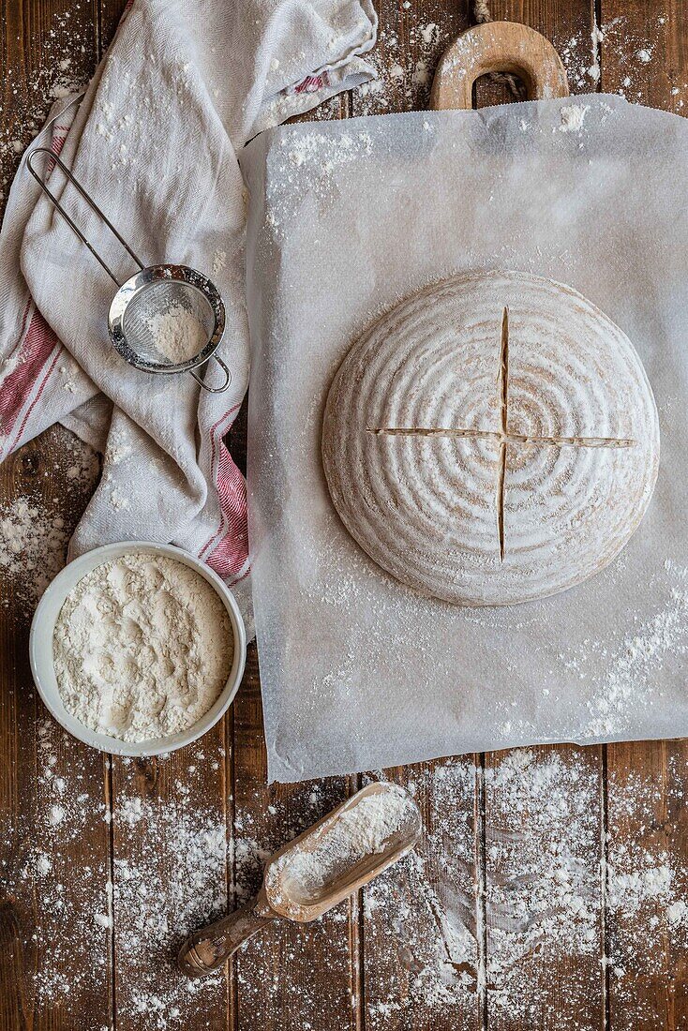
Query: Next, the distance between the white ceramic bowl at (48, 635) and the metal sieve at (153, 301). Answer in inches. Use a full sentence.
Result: As the crow flies, the white ceramic bowl at (48, 635) to the metal sieve at (153, 301) is 9.5 inches.
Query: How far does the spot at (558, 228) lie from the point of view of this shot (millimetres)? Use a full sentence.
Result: The distance from the camera to the spot at (558, 228) is 719 millimetres.
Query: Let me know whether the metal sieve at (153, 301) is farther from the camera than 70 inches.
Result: No
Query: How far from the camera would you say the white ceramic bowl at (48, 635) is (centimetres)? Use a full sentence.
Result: In camera coordinates, the white ceramic bowl at (48, 635) has a depth of 72.4 centimetres.
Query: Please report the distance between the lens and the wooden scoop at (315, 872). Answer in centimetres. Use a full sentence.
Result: Looking through the camera, the wooden scoop at (315, 872) is about 75.2 centimetres away.
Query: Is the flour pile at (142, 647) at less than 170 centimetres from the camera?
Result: Yes
